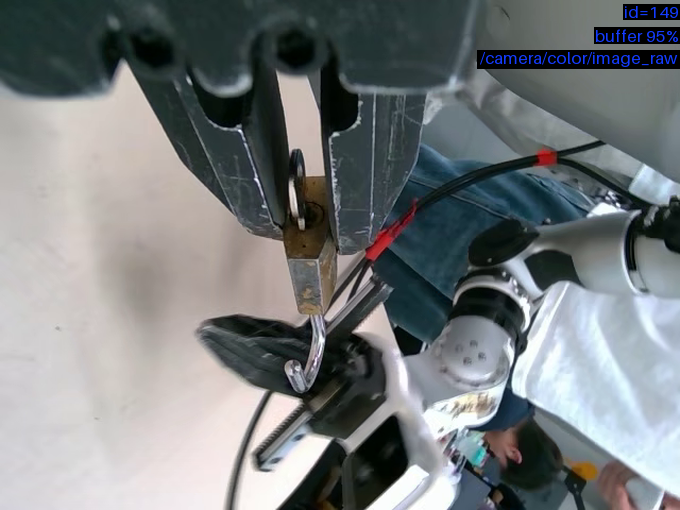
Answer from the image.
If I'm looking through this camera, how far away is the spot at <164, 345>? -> 271 millimeters
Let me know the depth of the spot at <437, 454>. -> 183 millimeters
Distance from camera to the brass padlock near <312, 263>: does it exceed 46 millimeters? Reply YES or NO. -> YES
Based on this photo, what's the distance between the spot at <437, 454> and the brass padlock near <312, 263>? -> 139 millimeters
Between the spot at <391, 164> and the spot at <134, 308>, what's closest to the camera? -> the spot at <391, 164>
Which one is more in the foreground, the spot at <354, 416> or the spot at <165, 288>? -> the spot at <354, 416>
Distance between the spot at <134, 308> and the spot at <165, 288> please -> 20 millimeters
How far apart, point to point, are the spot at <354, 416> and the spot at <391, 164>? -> 170 millimeters
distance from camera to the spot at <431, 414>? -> 264 millimeters
